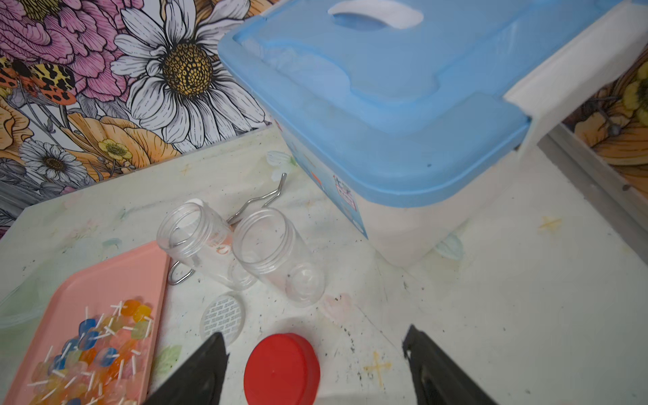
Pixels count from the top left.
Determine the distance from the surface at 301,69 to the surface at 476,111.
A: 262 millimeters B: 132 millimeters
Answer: B: 132 millimeters
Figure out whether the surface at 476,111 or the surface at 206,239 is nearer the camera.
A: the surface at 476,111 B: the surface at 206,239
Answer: A: the surface at 476,111
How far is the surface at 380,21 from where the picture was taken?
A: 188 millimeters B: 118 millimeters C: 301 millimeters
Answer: A: 188 millimeters
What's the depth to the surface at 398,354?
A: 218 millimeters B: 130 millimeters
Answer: A: 218 millimeters
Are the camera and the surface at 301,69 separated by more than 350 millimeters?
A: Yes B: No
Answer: B: No
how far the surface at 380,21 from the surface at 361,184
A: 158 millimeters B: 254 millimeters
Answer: A: 158 millimeters
